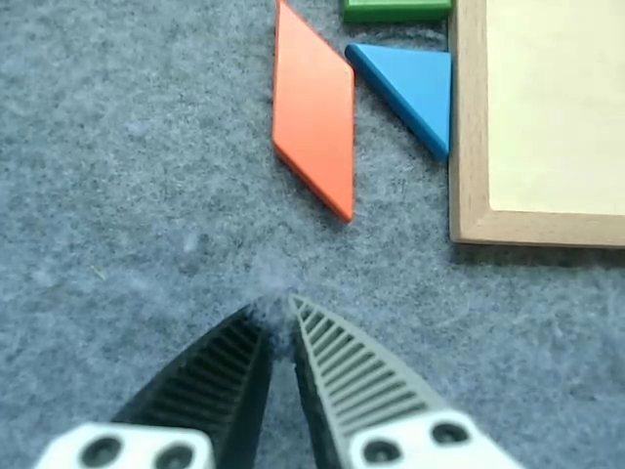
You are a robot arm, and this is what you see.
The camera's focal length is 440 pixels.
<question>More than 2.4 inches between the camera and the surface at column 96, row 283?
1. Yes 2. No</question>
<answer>1</answer>
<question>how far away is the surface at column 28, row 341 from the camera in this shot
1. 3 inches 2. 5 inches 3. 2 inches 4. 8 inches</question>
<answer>2</answer>
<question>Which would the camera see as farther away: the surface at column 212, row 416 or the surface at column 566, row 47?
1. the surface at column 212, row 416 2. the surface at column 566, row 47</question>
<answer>2</answer>
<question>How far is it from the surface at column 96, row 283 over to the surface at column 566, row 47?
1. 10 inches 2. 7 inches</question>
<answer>2</answer>
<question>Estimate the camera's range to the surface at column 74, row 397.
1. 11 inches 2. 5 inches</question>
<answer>2</answer>
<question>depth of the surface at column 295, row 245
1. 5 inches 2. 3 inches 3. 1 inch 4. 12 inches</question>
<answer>1</answer>
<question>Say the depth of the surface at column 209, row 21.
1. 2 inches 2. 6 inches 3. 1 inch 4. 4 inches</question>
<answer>2</answer>
